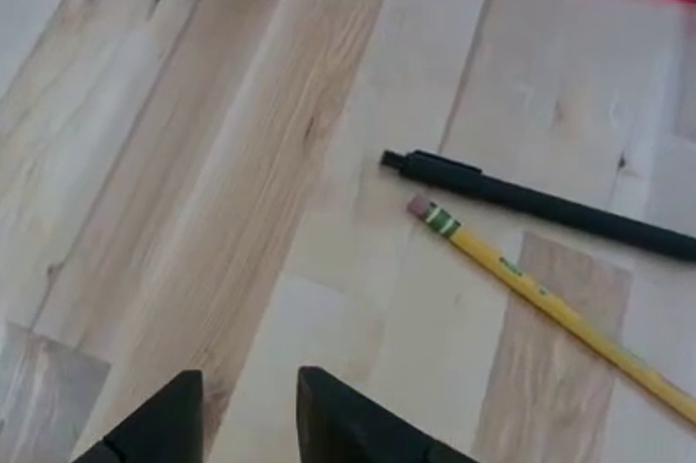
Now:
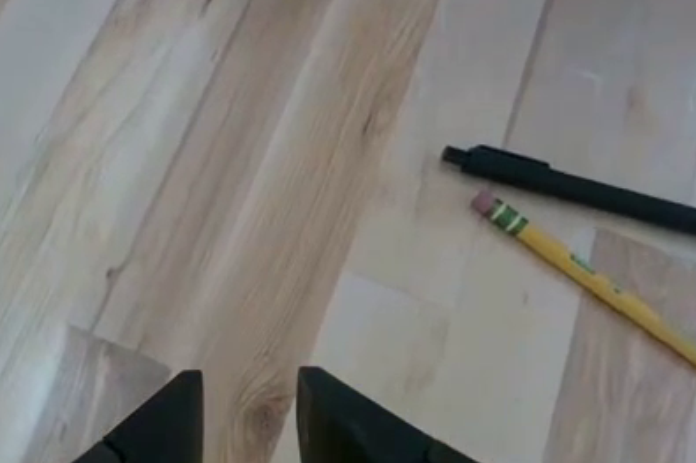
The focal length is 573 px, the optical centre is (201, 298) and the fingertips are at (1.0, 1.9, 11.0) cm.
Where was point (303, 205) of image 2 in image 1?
[246, 205]
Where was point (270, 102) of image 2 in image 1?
[215, 104]
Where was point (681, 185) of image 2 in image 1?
[602, 193]
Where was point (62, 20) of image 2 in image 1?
[8, 16]
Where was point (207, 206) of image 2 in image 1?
[150, 205]
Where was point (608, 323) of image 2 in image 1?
[534, 322]
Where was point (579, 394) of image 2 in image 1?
[505, 392]
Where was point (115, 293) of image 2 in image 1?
[55, 290]
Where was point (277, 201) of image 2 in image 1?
[220, 201]
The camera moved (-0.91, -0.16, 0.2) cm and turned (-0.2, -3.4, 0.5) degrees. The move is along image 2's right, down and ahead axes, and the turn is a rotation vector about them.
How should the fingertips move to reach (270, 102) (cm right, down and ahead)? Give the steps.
In image 1: (215, 104)
Lens distortion: small
With the camera's turn undone = (215, 104) rotated by (0.2, 3.4, -0.5) degrees = (247, 101)
Shift in x = 247 - 270 = -23 px
Pixels from centre = 247 - 201 = 46 px
Depth = (focal length * move right - pixels from centre * move ahead) / shift = (573 * (-0.91) - 46 * 0.2) / (-23) = (-521.43 - 9.2) / (-23) = -530.63 / (-23) = 23.1 cm
Right of the camera = (x - centre x) * depth / focal length = (270 - 201) * 23.1 / 573 = 2.8 cm
Down from the camera = (y - centre y) * depth / focal length = (102 - 298) * 23.1 / 573 = -7.9 cm
Offset = (right, down, depth) - fingertips = (2.8, -7.9, 23.1) - (1.0, 1.9, 11.0) = (1.8, -9.8, 12.1) cm
Between the fingers? no
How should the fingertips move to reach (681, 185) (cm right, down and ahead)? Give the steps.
In image 1: (602, 193)
Lens distortion: small
With the camera's turn undone = (602, 193) rotated by (0.2, 3.4, -0.5) degrees = (654, 182)
Shift in x = 654 - 681 = -27 px
Pixels from centre = 654 - 201 = 453 px
Depth = (focal length * move right - pixels from centre * move ahead) / shift = (573 * (-0.91) - 453 * 0.2) / (-27) = (-521.43 - 90.6) / (-27) = -612.03 / (-27) = 22.7 cm
Right of the camera ~ 19.3 cm
Down from the camera ~ -4.5 cm
Offset = (right, down, depth) - fingertips = (19.3, -4.5, 22.7) - (1.0, 1.9, 11.0) = (18.3, -6.4, 11.7) cm
Between the fingers? no
